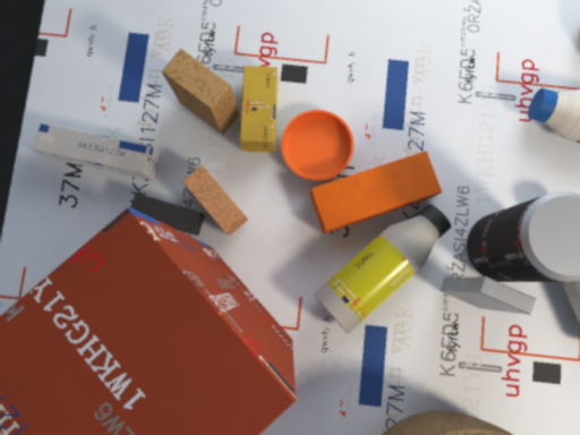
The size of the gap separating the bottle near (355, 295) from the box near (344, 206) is 0.006 meters.
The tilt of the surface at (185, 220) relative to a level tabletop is 0°.
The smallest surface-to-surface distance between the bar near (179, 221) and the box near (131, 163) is 0.018 meters.
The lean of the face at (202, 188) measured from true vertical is 90°.
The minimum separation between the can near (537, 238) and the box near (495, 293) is 0.015 meters.
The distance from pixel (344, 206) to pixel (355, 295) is 0.081 meters.
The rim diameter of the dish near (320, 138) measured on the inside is 0.065 meters.
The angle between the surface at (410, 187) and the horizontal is 0°.
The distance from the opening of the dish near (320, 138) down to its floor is 0.011 meters.
